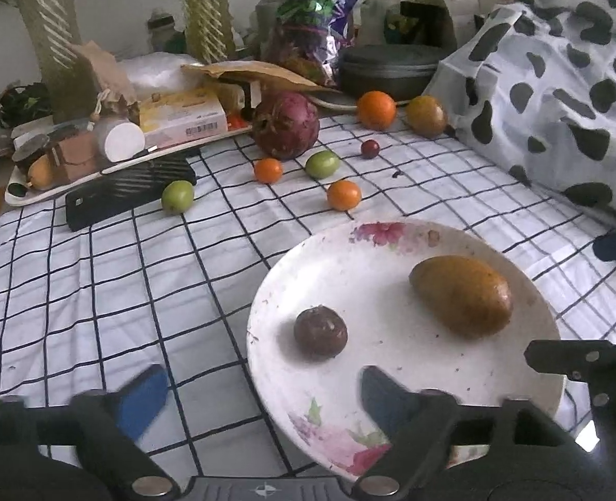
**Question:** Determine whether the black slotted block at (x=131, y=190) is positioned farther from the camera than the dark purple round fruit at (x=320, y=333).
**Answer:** Yep.

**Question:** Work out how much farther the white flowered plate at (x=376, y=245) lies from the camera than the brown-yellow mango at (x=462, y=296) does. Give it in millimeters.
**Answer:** 61 mm.

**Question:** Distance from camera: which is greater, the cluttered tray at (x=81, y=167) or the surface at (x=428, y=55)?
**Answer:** The surface at (x=428, y=55).

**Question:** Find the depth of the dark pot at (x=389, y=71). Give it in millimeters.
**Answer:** 486 mm.

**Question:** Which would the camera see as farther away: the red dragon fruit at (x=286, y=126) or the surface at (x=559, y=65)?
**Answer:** The surface at (x=559, y=65).

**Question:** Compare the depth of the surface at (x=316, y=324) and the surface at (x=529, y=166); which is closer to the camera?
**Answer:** The surface at (x=316, y=324).

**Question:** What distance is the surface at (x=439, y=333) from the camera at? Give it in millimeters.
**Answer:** 245 mm.

